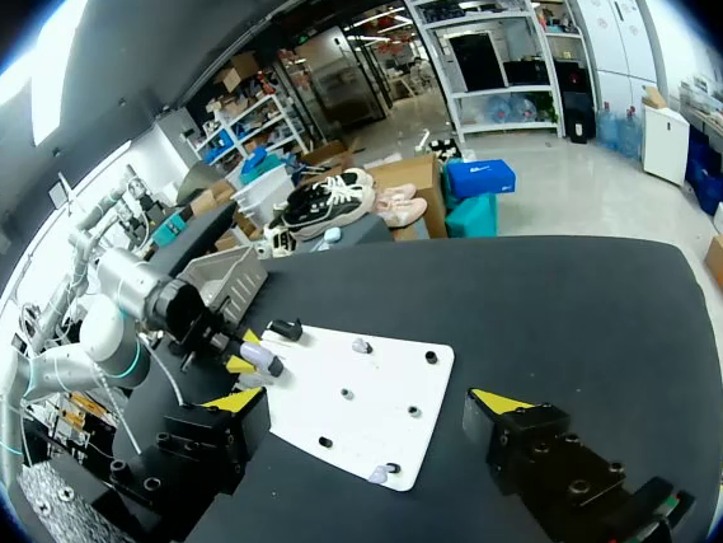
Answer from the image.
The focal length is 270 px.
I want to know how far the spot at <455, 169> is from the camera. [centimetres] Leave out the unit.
123
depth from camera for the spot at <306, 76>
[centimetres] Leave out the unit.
294
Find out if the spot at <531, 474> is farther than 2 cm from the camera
yes
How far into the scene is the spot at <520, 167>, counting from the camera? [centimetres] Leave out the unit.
185
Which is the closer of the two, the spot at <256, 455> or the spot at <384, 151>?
spot at <256, 455>
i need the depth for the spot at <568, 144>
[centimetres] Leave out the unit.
184
